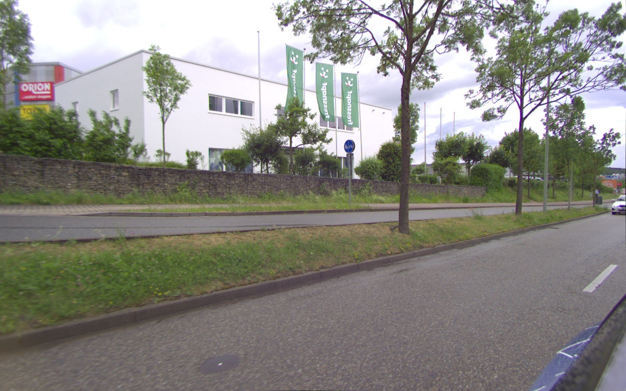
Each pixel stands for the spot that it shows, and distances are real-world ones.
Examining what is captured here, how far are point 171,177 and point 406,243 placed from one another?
1037 centimetres

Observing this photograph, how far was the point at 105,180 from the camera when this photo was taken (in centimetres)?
1243

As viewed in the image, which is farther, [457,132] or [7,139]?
[457,132]

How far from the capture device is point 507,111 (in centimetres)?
1633

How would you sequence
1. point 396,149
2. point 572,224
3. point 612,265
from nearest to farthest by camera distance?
point 612,265
point 572,224
point 396,149

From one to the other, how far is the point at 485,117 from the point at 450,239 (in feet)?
32.0

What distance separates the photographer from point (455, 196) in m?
27.3

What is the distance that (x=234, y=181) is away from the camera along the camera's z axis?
15.8 metres

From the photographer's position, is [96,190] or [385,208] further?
[385,208]

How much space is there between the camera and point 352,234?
7.69 metres

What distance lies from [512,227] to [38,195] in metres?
16.6

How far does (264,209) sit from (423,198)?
53.0ft

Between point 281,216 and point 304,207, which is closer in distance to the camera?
point 281,216

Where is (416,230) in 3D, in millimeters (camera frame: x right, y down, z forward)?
(2989, 1036, 8948)

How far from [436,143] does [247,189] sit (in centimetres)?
2407

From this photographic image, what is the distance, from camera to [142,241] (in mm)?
5154

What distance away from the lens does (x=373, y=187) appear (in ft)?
72.4

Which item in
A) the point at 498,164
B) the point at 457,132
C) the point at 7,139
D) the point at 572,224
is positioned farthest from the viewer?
the point at 498,164

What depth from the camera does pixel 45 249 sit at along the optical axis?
4323 mm

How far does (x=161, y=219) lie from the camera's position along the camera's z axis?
323 inches

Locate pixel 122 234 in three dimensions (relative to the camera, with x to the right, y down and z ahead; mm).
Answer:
(-2955, 651, 5141)

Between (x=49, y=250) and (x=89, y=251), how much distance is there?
1.54 feet

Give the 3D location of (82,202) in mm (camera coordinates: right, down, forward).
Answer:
(-7710, 356, 11031)
